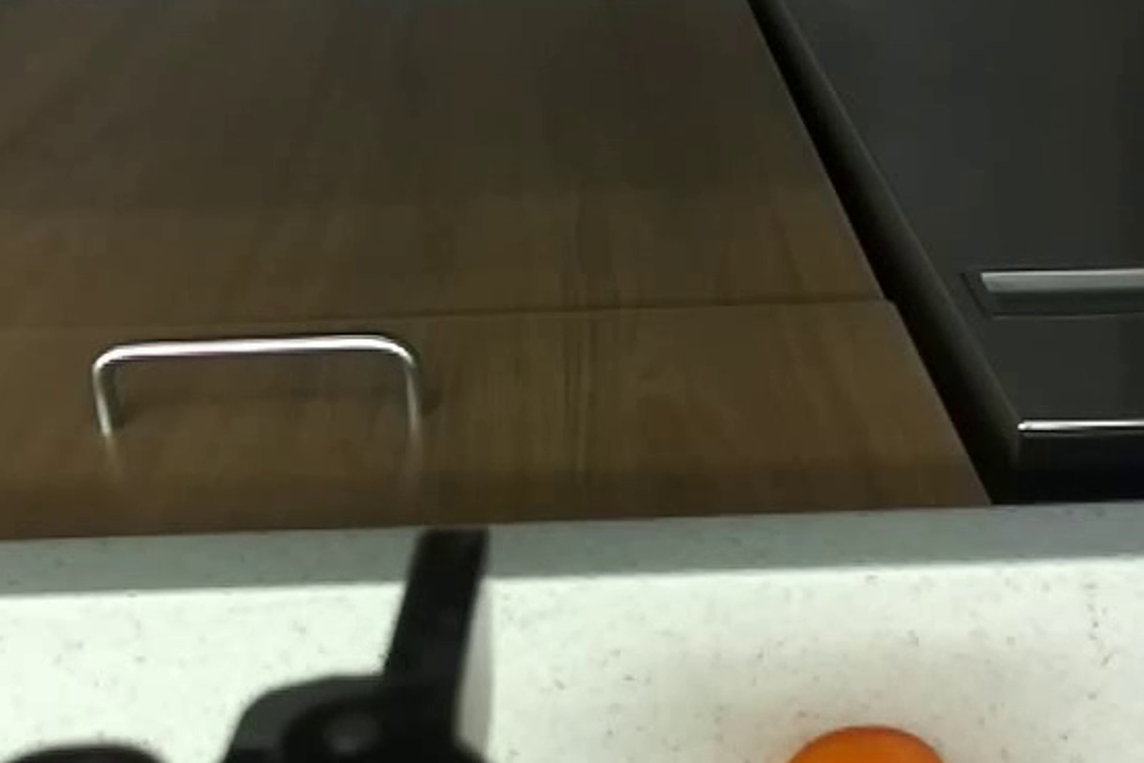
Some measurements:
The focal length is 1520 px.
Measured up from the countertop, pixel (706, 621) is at 0.0 centimetres.
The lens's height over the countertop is 32.9 centimetres.
